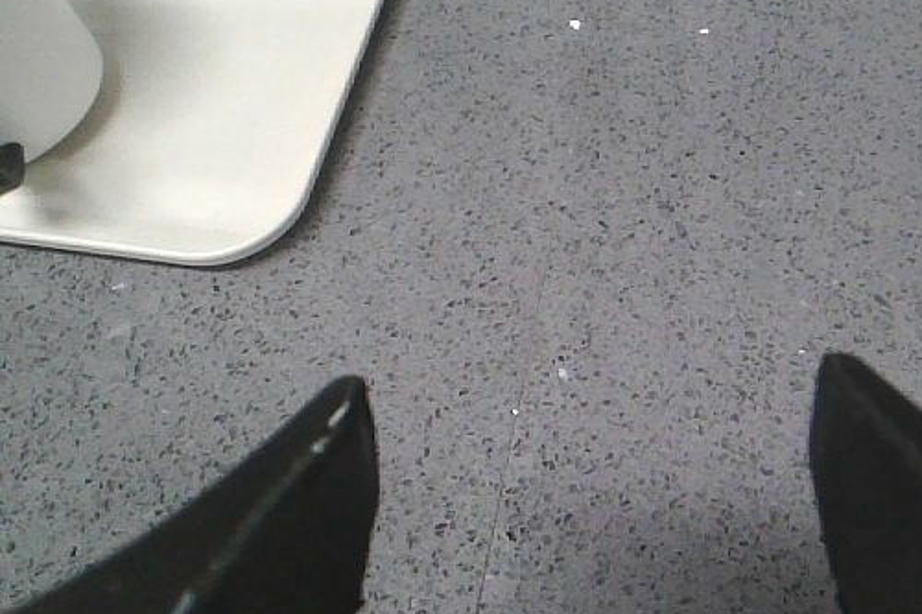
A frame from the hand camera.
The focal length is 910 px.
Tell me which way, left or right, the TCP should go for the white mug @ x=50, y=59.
Easy: left.

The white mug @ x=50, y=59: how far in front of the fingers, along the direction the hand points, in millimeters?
237mm along the approach axis.

